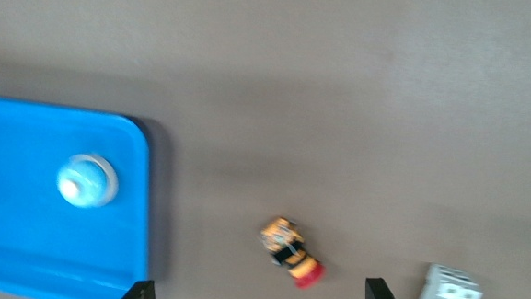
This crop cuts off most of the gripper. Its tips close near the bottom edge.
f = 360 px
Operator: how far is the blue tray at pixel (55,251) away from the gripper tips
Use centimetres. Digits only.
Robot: 44.8
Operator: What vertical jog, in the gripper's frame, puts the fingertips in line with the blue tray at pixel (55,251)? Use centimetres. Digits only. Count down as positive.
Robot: 10.9
